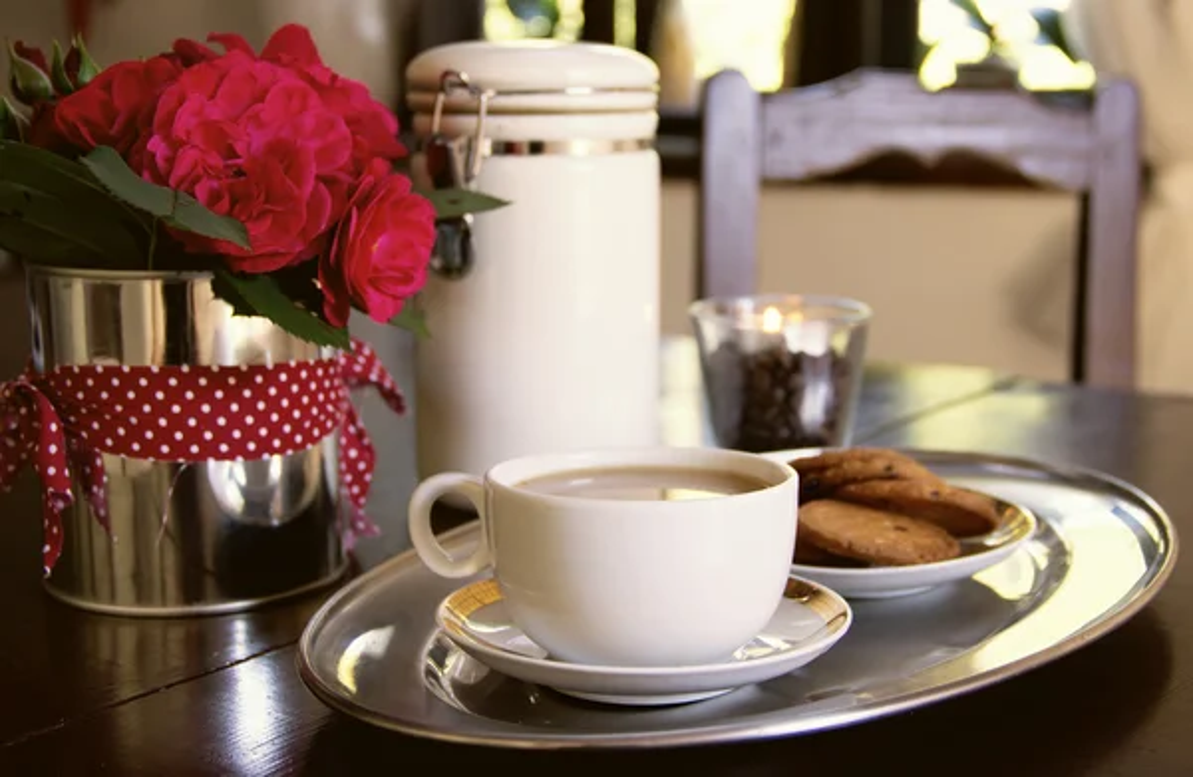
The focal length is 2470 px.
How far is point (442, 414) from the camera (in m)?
1.154
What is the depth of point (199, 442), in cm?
98.0
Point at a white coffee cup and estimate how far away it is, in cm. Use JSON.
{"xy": [625, 555], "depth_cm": 84.2}
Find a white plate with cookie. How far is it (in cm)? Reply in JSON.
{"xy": [895, 523], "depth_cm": 100.0}
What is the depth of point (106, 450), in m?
0.982
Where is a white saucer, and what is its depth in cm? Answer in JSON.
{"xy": [647, 684], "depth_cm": 83.0}
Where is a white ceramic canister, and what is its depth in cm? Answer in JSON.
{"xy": [539, 253], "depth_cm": 113.1}
